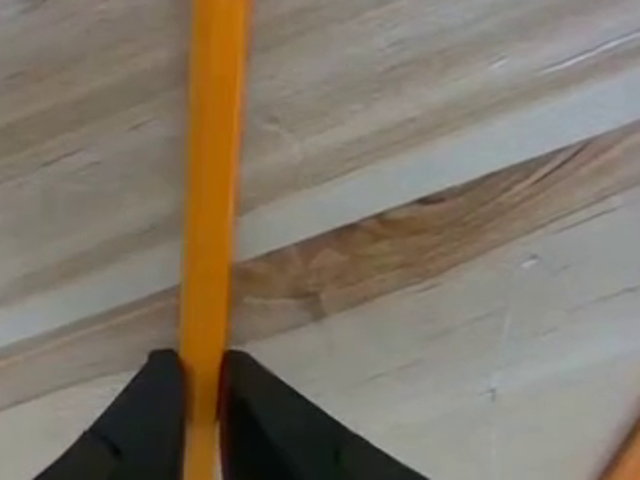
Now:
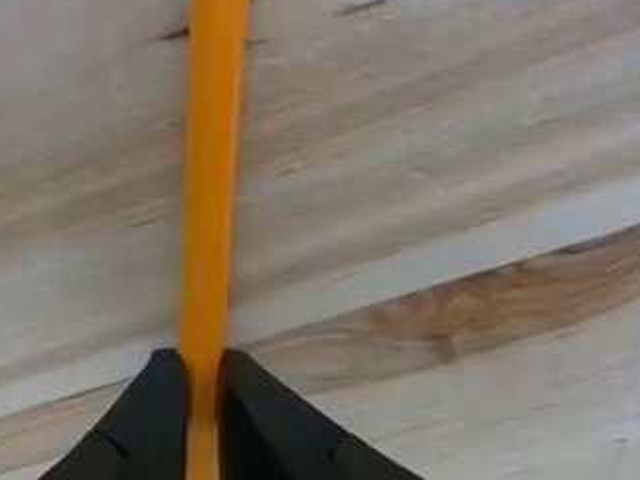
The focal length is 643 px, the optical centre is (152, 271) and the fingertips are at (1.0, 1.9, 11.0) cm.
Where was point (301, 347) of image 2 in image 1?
[170, 309]
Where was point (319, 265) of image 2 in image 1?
[178, 224]
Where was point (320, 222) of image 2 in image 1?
[175, 178]
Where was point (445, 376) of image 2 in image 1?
[316, 333]
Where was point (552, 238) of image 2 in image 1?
[411, 188]
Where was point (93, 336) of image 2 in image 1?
out of view
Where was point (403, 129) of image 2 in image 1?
[250, 78]
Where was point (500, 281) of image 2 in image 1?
[363, 234]
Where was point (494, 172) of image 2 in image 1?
[348, 121]
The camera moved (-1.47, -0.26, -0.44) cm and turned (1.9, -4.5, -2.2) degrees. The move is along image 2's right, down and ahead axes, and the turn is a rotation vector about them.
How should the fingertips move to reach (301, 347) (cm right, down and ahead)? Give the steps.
Match in image 1: (170, 309)
Lens distortion: small
Corrected for the turn = (170, 309) rotated by (-1.9, 4.5, 2.2) degrees = (219, 332)
Shift in x = 219 - 301 = -82 px
Pixels from centre = 219 - 152 = 67 px
Depth = (focal length · move right - pixels from centre · move ahead) / shift = (643 · (-1.47) - 67 · (-0.44)) / (-82) = (-945.21 - (-29.48)) / (-82) = -915.73 / (-82) = 11.2 cm
Right of the camera = (x - centre x) · depth / focal length = (301 - 152) · 11.2 / 643 = 2.6 cm
Down from the camera = (y - centre y) · depth / focal length = (347 - 271) · 11.2 / 643 = 1.3 cm
From the fingertips = (right, down, depth) - fingertips = (2.6, 1.3, 11.2) - (1.0, 1.9, 11.0) = (1.6, -0.6, 0.2) cm
Would closing now pinch that exact spot? yes
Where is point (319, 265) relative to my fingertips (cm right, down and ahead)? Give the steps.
Match in image 1: (178, 224)
Lens distortion: small
Corrected for the turn = (178, 224) rotated by (-1.9, 4.5, 2.2) degrees = (230, 247)
Shift in x = 230 - 319 = -89 px
Pixels from centre = 230 - 152 = 78 px
Depth = (focal length · move right - pixels from centre · move ahead) / shift = (643 · (-1.47) - 78 · (-0.44)) / (-89) = (-945.21 - (-34.32)) / (-89) = -910.89 / (-89) = 10.2 cm
Right of the camera = (x - centre x) · depth / focal length = (319 - 152) · 10.2 / 643 = 2.6 cm
Down from the camera = (y - centre y) · depth / focal length = (265 - 271) · 10.2 / 643 = -0.1 cm
From the fingertips = (right, down, depth) - fingertips = (2.6, -0.1, 10.2) - (1.0, 1.9, 11.0) = (1.6, -2.0, -0.8) cm
Would closing now pinch that exact spot? no
